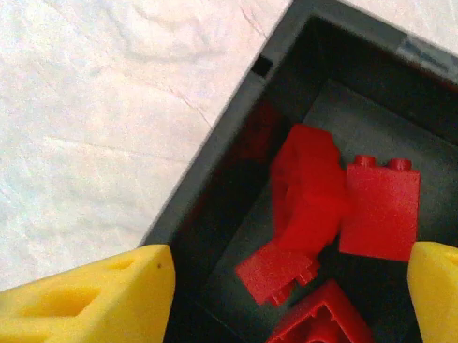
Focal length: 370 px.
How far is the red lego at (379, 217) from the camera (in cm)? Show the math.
Actual span ≈ 3.8 cm
Edge pixels: (376, 257), (385, 167)
Apparent span = √((385 − 376)² + (257 − 167)²) = 90 px
Depth = focal length × actual span / apparent span = 370 × 3.8 / 90 = 15.6 cm
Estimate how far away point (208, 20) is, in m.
0.228
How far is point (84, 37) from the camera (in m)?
0.244
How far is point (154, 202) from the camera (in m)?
0.215
